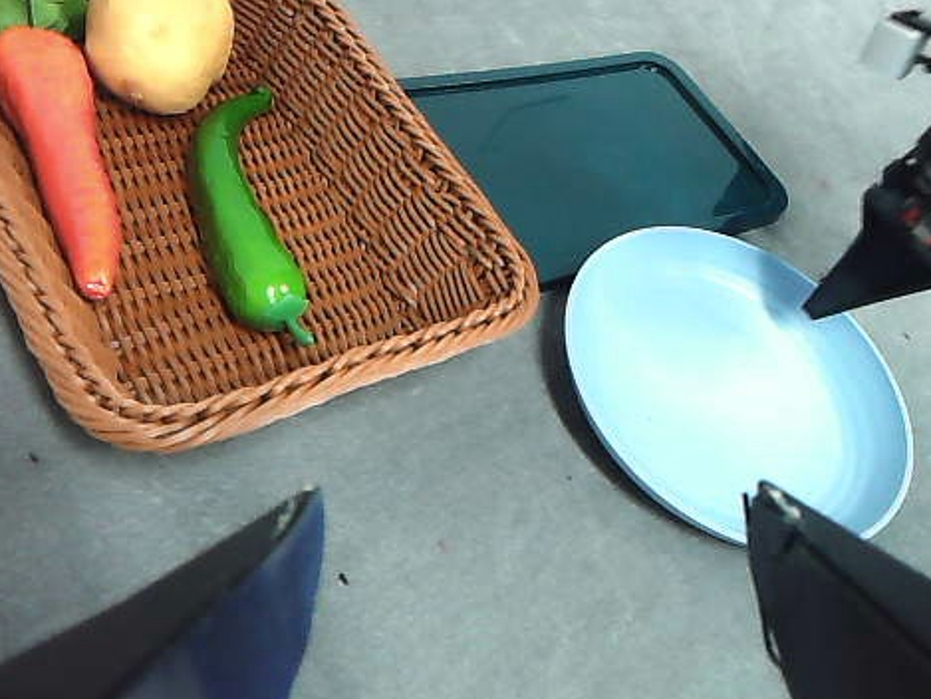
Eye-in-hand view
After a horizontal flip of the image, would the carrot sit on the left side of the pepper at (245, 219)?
no
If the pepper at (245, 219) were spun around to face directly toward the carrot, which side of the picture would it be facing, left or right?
left
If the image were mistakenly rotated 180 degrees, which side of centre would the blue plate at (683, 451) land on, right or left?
left
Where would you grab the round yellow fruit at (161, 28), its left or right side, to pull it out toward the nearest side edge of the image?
left
